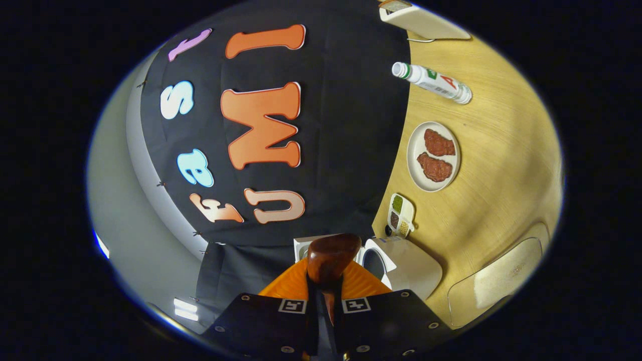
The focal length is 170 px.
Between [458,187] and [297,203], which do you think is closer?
[458,187]

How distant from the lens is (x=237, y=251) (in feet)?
3.520

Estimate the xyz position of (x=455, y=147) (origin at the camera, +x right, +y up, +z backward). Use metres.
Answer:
(0.307, 0.095, -0.266)

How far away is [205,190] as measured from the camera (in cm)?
70.9

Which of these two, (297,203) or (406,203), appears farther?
(297,203)

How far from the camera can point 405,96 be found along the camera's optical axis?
0.483 m

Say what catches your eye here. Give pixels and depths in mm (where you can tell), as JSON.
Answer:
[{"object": "pale board", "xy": [496, 281]}, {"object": "cooker", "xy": [406, 265]}, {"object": "wooden table", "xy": [491, 165]}, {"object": "spoon bowl", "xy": [331, 255], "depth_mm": 82}, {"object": "small divided dish", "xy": [401, 215], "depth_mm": 551}]

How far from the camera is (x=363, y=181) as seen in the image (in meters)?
0.773

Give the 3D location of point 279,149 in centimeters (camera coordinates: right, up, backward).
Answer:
(-17.0, 15.5, -60.5)

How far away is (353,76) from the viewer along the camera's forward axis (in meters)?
0.427

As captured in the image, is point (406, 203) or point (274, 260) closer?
point (406, 203)

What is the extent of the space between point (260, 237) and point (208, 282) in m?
0.671

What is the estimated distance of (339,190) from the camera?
797 millimetres

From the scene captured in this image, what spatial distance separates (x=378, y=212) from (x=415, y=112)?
600 mm

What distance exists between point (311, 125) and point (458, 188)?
52.5cm

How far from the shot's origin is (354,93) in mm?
473

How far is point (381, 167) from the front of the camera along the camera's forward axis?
726 millimetres

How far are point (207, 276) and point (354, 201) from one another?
131.7 cm
